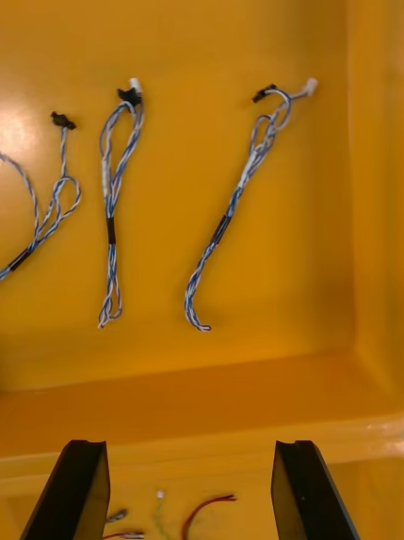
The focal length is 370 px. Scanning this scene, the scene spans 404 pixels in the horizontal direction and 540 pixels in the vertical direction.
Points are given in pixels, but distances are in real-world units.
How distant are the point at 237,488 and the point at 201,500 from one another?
34mm

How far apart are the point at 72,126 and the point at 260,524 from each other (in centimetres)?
34.8

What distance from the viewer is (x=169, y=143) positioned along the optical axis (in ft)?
0.74

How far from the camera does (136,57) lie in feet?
0.70

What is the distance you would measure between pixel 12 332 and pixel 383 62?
28.6cm

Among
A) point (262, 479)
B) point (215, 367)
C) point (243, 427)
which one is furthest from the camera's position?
point (262, 479)

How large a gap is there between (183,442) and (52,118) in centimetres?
20.8

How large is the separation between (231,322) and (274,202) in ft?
0.29

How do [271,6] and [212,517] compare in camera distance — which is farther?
[212,517]

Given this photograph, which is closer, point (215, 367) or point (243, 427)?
point (243, 427)

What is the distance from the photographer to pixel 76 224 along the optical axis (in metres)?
0.24

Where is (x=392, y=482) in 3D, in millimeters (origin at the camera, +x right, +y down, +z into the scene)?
(126, 140, 246)

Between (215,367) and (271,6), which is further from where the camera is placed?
(215,367)

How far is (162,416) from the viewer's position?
0.778 feet

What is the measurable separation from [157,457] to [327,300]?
0.15 m

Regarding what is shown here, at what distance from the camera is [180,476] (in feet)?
0.74

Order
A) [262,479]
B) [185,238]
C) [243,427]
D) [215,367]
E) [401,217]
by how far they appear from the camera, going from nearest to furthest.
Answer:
[401,217]
[243,427]
[185,238]
[215,367]
[262,479]

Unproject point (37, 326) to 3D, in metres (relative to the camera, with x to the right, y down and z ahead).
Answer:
(-0.118, 0.041, 0.263)

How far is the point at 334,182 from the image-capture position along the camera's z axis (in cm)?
23.6

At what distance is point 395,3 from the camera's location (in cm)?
17.8

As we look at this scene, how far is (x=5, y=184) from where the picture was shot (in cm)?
23.3

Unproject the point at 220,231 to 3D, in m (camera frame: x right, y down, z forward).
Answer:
(0.012, -0.025, 0.239)

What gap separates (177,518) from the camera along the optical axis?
1.043 ft
